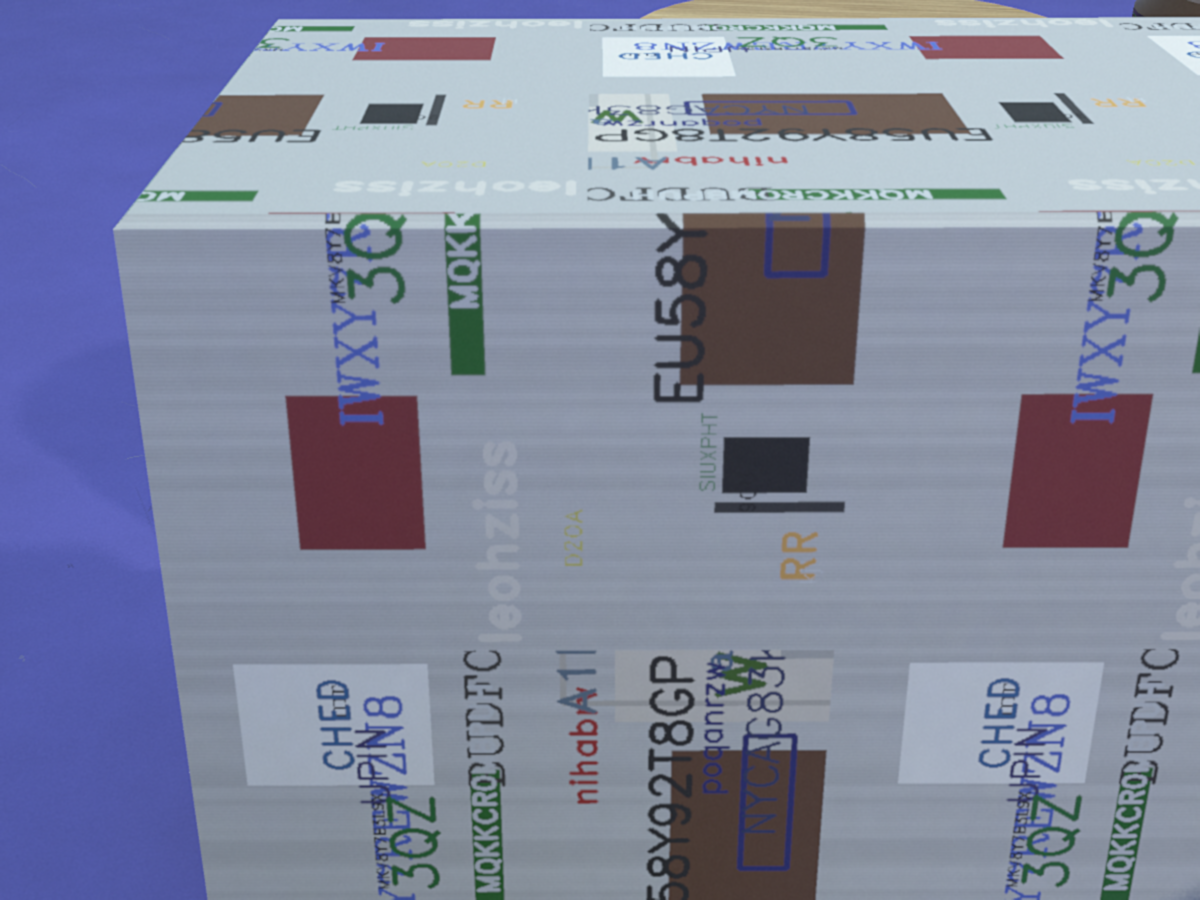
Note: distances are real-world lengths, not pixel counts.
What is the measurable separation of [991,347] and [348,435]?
1.82 inches

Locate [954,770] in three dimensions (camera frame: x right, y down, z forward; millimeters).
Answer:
(29, 26, 133)

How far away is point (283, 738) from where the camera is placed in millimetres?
132

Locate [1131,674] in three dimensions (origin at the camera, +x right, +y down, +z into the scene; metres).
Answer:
(0.041, 0.018, 0.129)

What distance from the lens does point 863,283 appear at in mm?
114

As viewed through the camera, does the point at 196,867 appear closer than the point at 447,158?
No

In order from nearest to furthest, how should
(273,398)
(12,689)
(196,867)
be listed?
(273,398) → (196,867) → (12,689)

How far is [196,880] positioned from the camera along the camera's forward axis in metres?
0.285

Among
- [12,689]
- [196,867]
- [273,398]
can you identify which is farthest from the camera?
[12,689]

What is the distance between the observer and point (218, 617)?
0.127 m

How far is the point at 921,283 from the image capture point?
0.114m

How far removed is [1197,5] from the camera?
288 millimetres

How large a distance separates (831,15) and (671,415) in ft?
0.575

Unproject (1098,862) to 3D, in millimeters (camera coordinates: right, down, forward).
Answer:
(41, 34, 138)

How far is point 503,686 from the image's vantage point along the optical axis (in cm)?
13.0

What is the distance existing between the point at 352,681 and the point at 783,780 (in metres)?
0.036

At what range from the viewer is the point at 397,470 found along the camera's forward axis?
0.121 m

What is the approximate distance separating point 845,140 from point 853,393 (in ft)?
0.074

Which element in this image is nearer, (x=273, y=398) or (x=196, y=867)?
(x=273, y=398)

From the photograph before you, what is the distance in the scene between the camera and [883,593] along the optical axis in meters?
0.126

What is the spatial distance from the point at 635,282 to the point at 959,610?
0.037 m

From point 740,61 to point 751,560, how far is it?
51 millimetres
